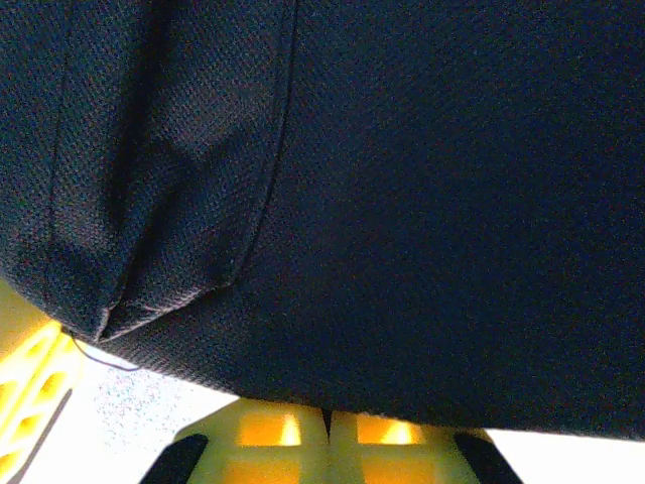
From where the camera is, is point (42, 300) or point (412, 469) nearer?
point (412, 469)

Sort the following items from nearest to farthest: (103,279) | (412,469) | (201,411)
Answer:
(412,469)
(103,279)
(201,411)

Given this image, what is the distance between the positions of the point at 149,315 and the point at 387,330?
4.9cm

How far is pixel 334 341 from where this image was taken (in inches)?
2.99

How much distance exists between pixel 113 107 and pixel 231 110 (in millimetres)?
22

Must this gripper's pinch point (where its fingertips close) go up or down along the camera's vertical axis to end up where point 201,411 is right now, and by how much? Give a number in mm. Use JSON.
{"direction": "down", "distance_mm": 73}

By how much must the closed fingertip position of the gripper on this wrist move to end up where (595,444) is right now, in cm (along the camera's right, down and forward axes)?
(9.5, 3.6, 4.5)

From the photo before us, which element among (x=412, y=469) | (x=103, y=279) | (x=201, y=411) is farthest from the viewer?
(x=201, y=411)

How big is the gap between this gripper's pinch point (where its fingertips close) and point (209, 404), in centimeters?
18.4

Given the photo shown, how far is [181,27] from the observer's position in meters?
0.075

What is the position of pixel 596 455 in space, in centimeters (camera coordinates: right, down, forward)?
(9.7, 7.4, 13.9)

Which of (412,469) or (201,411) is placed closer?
(412,469)

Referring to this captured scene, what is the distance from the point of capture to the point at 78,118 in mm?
76

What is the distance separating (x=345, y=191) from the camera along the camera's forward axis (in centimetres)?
7.9

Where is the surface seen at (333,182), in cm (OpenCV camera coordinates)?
(0.2, -1.3, 7.9)

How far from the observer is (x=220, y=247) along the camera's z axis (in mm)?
79

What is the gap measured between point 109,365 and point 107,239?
0.896 ft

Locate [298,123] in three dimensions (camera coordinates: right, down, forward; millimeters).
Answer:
(-5, -25, 80)

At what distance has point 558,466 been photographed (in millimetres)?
146

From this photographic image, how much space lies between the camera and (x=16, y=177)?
0.260 feet

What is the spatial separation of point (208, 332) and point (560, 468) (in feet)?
0.473

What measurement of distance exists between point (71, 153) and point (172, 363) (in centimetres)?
4.8

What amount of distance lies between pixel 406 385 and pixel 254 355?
0.031 metres

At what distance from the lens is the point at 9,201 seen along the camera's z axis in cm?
8.0

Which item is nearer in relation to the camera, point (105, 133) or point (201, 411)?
point (105, 133)

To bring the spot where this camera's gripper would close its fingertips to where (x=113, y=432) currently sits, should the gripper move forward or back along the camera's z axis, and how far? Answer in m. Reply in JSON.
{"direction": "forward", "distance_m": 0.228}

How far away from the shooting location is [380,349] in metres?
0.073
